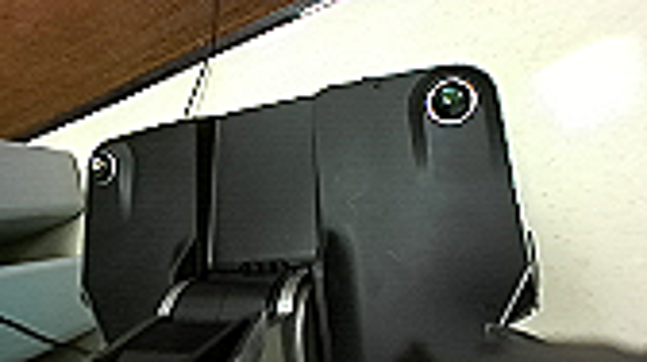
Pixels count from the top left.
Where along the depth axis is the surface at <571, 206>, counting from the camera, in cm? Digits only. 62.3
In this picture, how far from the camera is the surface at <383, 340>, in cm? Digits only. 38.0
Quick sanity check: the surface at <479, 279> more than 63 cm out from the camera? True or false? false
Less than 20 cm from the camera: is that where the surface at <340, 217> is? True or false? false
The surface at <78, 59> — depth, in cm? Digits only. 93.3
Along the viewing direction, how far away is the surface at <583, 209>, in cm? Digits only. 61.8
